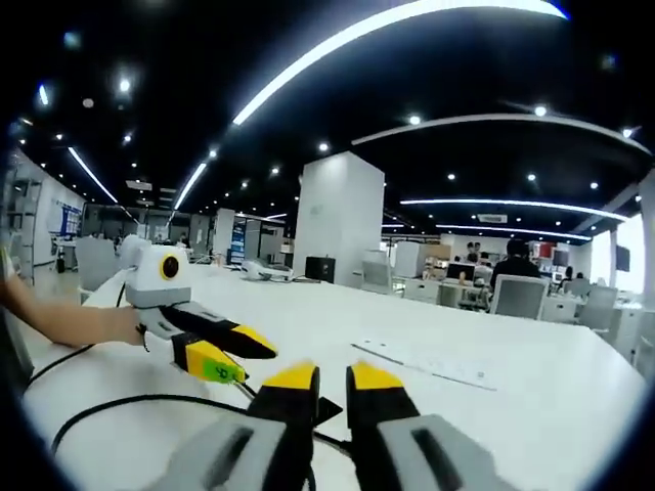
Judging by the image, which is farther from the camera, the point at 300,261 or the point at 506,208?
the point at 506,208

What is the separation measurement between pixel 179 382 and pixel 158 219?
6472mm

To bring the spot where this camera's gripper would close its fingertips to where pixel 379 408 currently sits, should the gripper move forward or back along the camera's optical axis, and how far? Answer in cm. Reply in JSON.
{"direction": "back", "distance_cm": 6.3}

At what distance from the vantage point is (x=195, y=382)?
0.648 ft

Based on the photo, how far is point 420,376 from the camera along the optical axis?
27.6 cm

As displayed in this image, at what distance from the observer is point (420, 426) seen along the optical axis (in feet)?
0.154

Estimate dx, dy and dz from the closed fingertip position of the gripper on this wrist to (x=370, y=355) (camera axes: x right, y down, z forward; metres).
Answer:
(0.062, 0.116, 0.228)

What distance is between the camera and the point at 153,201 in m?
4.375

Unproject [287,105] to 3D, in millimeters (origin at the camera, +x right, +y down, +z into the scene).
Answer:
(-553, -1984, 2225)

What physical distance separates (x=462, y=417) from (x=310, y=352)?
26.4 centimetres

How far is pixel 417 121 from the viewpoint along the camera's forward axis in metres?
2.137

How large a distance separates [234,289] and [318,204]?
2650 millimetres

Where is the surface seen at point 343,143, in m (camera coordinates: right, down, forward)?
(0.210, -1.831, 3.051)

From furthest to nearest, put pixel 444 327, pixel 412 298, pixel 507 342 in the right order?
pixel 412 298 > pixel 444 327 > pixel 507 342

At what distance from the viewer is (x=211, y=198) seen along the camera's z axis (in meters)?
5.118

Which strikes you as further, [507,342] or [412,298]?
[412,298]

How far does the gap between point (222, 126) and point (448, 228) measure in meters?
5.850

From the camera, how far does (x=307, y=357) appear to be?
0.329m

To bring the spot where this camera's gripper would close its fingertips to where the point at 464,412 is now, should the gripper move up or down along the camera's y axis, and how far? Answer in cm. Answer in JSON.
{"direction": "down", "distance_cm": 12.9}

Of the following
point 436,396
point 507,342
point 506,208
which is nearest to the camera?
point 436,396

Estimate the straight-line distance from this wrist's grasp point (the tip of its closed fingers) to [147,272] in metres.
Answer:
0.189

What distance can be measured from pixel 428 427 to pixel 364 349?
1.177 feet

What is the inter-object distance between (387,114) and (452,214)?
3894 mm

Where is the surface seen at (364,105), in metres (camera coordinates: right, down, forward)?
(0.431, -1.907, 2.152)

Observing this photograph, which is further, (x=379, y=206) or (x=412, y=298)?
(x=379, y=206)

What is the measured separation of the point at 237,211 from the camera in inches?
210.83

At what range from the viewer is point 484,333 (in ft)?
1.479
